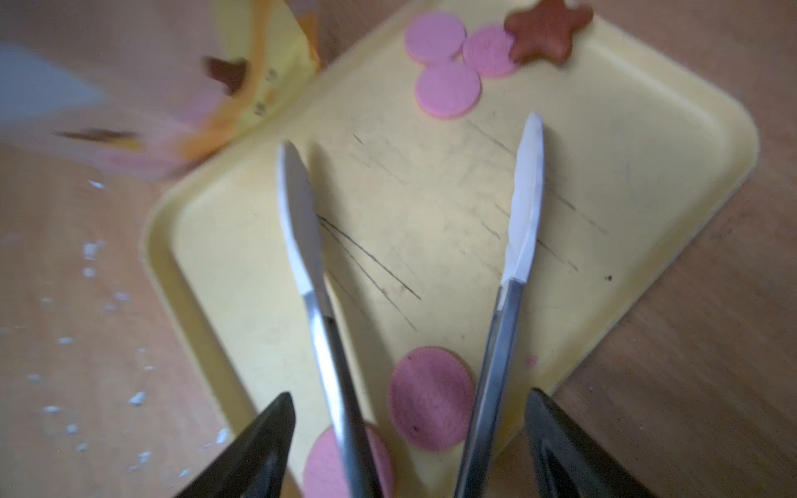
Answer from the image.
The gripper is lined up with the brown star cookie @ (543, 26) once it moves 88 millimeters to the right and 126 millimeters up.
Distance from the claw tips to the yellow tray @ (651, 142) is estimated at 193 millimeters.
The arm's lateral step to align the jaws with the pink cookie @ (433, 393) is 14 millimeters to the right.
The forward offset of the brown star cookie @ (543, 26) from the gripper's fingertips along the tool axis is 157 millimeters.
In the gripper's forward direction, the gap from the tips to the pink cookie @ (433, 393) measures 30 millimeters.
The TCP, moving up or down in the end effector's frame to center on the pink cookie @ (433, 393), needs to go 33 millimeters down.
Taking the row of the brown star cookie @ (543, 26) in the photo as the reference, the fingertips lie below it.
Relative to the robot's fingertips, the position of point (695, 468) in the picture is lower.
